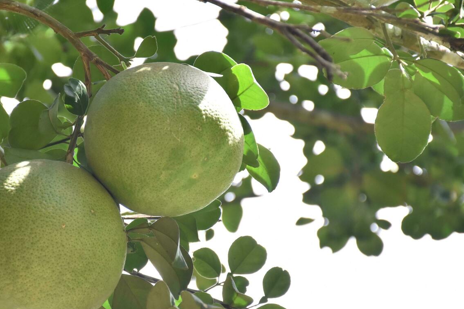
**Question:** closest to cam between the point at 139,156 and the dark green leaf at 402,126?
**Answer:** point at 139,156

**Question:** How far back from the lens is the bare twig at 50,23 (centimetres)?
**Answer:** 79.2

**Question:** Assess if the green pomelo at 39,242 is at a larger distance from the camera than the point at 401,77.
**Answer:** no

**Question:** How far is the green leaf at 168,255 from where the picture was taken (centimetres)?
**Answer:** 76.5

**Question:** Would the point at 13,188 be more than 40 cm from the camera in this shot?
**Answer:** yes

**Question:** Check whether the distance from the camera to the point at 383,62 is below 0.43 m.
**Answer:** no

